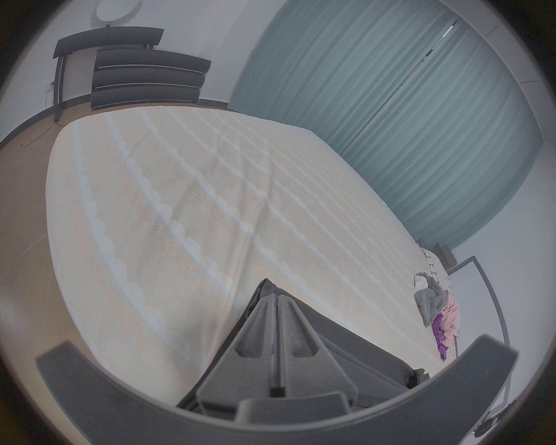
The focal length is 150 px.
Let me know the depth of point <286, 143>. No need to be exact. 21 inches
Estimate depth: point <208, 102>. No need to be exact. 62 inches
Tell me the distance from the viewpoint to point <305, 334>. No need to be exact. 2 inches
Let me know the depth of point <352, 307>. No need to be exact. 9 inches
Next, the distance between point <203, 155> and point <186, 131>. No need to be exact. 4 inches
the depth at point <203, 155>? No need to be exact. 10 inches
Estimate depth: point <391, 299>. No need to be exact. 12 inches
